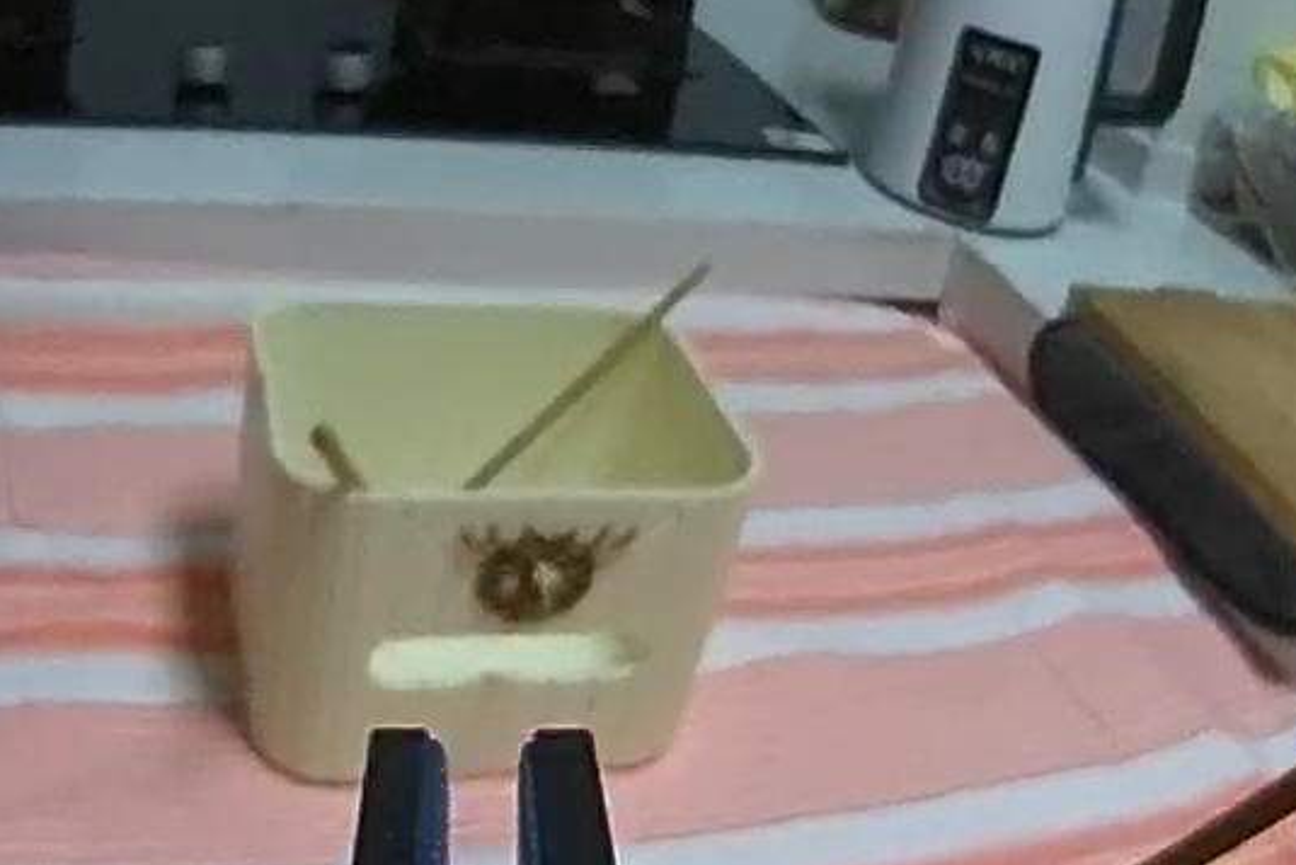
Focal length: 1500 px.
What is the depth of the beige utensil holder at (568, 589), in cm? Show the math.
Physical size ~ 16.2 cm
Edges: (239, 540), (733, 549)
Size in pixels = sqrt((733 - 239)**2 + (549 - 540)**2) = 494 px
Depth = focal length * physical size / size in pixels = 1500 * 16.2 / 494 = 49.2 cm
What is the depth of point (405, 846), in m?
0.109
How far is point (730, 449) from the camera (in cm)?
51.4
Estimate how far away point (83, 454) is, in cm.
65.0
